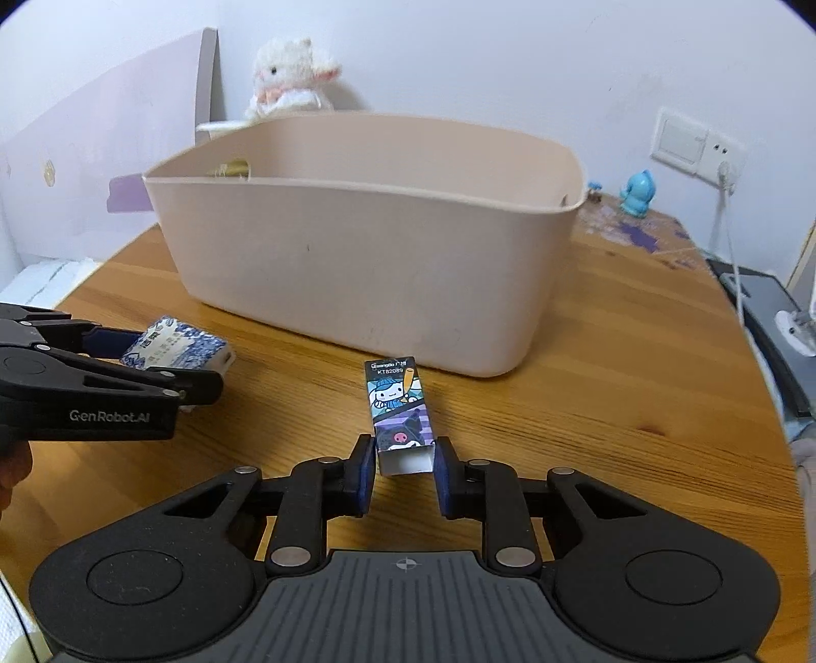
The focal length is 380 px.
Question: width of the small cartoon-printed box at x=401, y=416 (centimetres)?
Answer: approx. 2.2 centimetres

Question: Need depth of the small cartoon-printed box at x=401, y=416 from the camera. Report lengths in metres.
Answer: approx. 0.148 metres

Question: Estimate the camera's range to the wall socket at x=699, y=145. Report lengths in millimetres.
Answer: approx. 395 millimetres

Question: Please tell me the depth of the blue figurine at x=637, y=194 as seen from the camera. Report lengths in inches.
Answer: approx. 17.3 inches

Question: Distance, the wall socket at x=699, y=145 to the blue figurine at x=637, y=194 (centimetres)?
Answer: approx. 16.8 centimetres

